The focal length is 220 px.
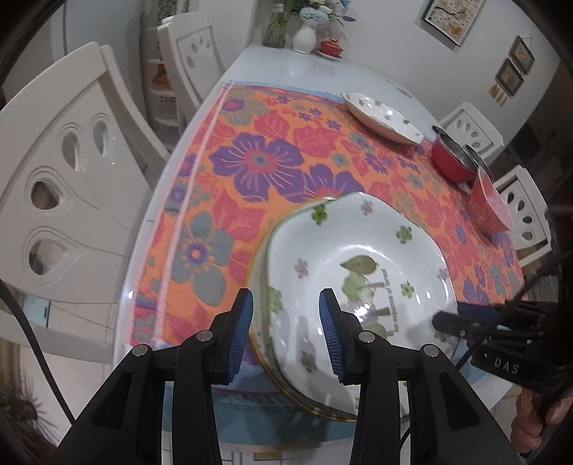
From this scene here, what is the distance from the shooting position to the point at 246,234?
19.5 centimetres

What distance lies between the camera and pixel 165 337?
0.132 metres

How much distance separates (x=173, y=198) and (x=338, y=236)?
16.3cm

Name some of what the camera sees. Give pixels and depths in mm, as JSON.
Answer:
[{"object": "square white plate", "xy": [358, 250], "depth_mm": 196}, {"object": "round gold-rimmed plate", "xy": [322, 411], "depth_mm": 94}, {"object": "flowered orange cloth", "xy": [250, 161], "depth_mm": 241}]

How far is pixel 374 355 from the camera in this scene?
0.062m

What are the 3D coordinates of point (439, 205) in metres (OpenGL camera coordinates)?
(0.260, 0.056, -0.300)

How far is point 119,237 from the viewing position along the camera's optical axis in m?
0.237

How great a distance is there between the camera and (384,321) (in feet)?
0.557

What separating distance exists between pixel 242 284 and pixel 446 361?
0.149 meters

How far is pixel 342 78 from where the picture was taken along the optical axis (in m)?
0.543

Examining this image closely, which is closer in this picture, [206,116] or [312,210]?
[312,210]

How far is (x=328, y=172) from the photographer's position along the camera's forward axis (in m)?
0.264

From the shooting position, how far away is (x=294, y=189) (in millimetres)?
236

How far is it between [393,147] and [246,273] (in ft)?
1.155

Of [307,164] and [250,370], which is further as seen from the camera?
[307,164]

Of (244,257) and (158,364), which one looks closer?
(158,364)

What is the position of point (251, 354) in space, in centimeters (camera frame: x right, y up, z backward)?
(-2.4, -8.4, -14.4)

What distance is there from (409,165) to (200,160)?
338mm
